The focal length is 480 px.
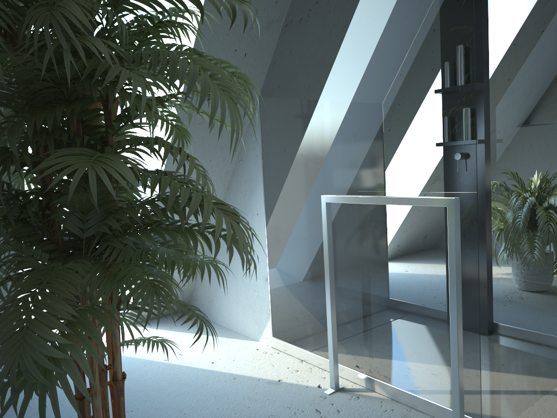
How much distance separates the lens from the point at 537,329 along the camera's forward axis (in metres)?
2.52

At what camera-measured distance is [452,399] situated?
164 cm

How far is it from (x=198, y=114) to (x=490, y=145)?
1857mm

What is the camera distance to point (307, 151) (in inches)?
90.0

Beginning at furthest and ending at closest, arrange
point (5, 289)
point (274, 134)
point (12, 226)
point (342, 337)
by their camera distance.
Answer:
point (274, 134)
point (342, 337)
point (5, 289)
point (12, 226)

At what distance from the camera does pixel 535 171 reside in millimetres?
2443

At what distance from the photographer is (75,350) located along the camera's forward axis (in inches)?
32.0

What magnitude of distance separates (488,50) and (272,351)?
198cm

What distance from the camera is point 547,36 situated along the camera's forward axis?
92.1 inches

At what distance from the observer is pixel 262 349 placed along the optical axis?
2651mm

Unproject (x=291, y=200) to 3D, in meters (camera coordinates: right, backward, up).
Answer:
(0.06, -2.41, 0.04)

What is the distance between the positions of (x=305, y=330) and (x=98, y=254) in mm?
1550

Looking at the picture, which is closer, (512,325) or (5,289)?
(5,289)

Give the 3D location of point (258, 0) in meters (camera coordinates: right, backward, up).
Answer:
(-0.09, -2.19, 0.95)

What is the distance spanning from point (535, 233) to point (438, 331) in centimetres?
104

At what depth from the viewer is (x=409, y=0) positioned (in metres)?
1.76

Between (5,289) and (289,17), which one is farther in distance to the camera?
(289,17)

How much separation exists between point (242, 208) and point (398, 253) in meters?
1.10

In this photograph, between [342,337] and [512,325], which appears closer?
[342,337]

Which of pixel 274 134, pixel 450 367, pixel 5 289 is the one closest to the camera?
pixel 5 289

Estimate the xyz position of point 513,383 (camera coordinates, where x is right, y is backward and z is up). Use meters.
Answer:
(1.02, -2.10, -0.76)

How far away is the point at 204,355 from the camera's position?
2612mm

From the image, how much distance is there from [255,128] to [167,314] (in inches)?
61.3
